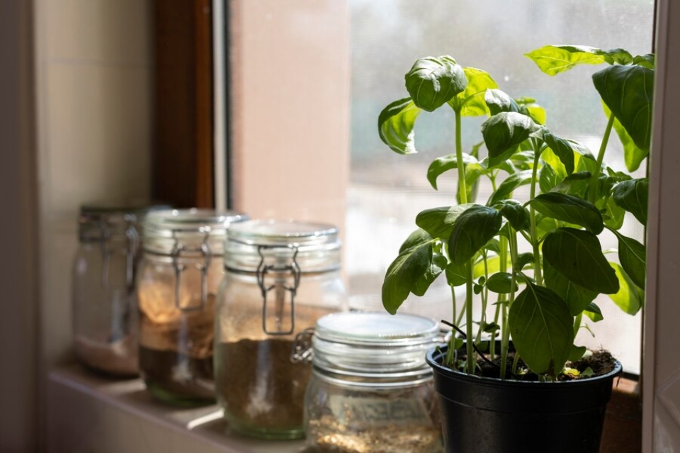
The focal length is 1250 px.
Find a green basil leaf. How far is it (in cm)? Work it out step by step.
Pixel: (541, 329)
Edge pixels: (530, 282), (553, 376)
Apparent span = sqrt((553 - 530)^2 + (376 - 282)^2) = 97 px
Actual span ≈ 6.0 cm
Depth = focal length * actual span / apparent span = 1250 * 6.0 / 97 = 77.3 cm
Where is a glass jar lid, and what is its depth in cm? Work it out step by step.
Pixel: (374, 344)
Edge pixels: (312, 344), (439, 342)
Apparent span = sqrt((439 - 312)^2 + (344 - 342)^2) = 127 px
Actual span ≈ 9.8 cm
Depth = focal length * actual span / apparent span = 1250 * 9.8 / 127 = 96.5 cm
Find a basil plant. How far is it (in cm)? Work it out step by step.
Pixel: (537, 230)
Edge pixels: (503, 377), (542, 48)
Apparent span = sqrt((542 - 503)^2 + (377 - 48)^2) = 331 px
Actual span ≈ 21.4 cm
Depth = focal length * actual span / apparent span = 1250 * 21.4 / 331 = 80.8 cm
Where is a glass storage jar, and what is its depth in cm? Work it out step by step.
Pixel: (273, 320)
Edge pixels: (249, 435), (290, 220)
Apparent span = sqrt((290 - 249)^2 + (435 - 220)^2) = 219 px
Actual span ≈ 18.2 cm
Depth = focal length * actual span / apparent span = 1250 * 18.2 / 219 = 103.9 cm
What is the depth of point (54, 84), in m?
1.22
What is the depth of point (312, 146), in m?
1.17
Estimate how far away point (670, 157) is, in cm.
73.9
